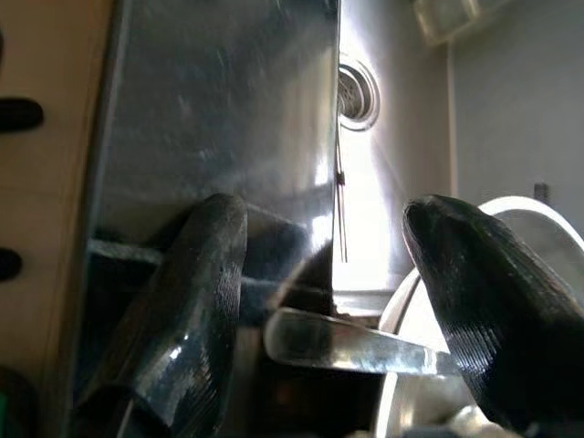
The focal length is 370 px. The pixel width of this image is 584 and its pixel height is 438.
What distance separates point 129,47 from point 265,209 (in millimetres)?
57

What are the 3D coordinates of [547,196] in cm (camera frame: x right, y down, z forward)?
(33.3, -2.2, 47.0)

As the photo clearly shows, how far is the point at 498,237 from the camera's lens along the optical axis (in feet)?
0.220

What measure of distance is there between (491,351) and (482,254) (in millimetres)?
17

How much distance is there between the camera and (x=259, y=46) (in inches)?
4.82

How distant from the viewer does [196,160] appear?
0.100 meters

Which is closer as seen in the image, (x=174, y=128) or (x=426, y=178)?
(x=174, y=128)

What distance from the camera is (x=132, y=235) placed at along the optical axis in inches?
3.32

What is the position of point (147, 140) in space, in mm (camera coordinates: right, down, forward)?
(-36, -18, 90)

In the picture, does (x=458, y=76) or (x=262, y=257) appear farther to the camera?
(x=458, y=76)

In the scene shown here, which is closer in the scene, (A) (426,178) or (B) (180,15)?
(B) (180,15)

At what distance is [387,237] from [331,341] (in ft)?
1.269

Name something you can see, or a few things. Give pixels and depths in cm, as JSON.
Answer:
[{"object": "shiny metal handle", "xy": [347, 343], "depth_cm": 10.1}]

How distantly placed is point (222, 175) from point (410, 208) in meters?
0.055

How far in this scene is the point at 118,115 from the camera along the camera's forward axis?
85 mm

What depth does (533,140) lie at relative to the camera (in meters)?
0.498

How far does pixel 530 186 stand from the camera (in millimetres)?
491

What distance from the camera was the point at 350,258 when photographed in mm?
431
